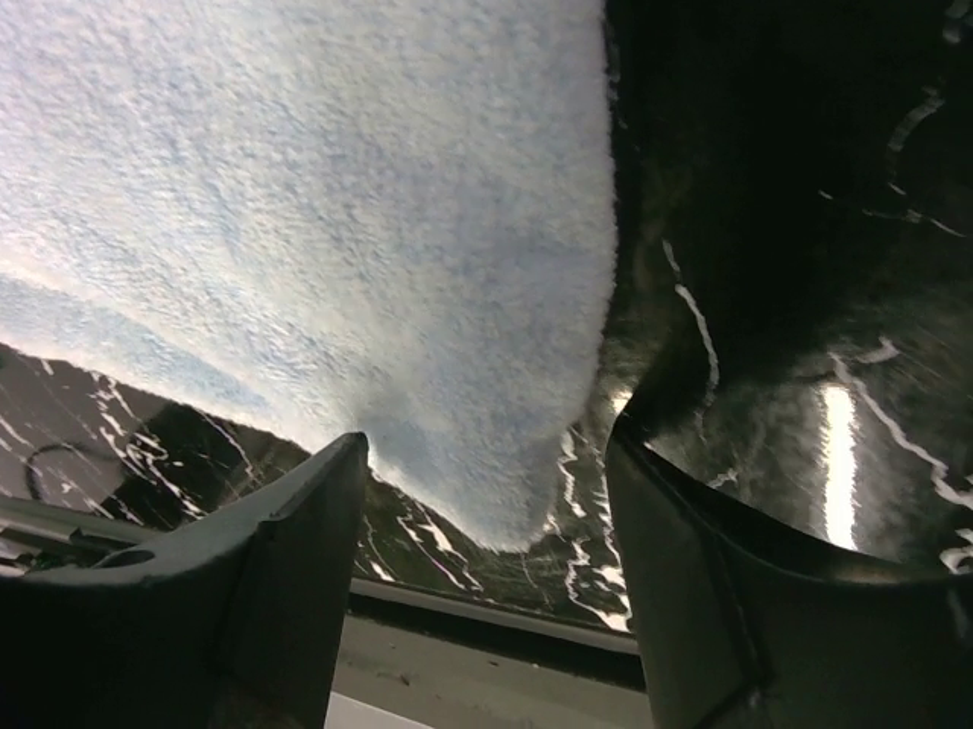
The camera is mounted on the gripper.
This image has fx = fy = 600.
How far across, left or right, is the towel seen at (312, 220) from the jaws?
Answer:
left by 3.3 cm
Along the direction of approach, how far does the towel lie ahead of the tips?
Answer:
~1.5 cm
